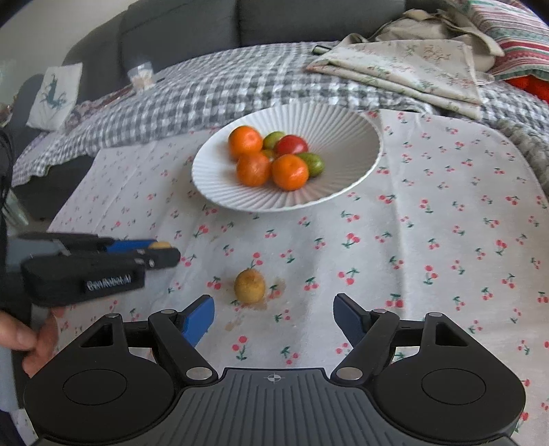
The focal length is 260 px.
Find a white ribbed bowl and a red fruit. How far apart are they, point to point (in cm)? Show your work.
White ribbed bowl: at (347, 141), depth ≈ 27.7 cm
Red fruit: at (292, 144), depth ≈ 27.8 cm
Gap in the image plane ≈ 6.5 cm
Depth gap = 27.8 - 27.7 = 0.1 cm
Distance = √(gap in the image plane² + depth gap²) = √(6.5² + 0.1²) = 6.5 cm
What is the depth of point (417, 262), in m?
0.194
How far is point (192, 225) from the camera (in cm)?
27.7
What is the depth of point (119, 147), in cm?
46.8
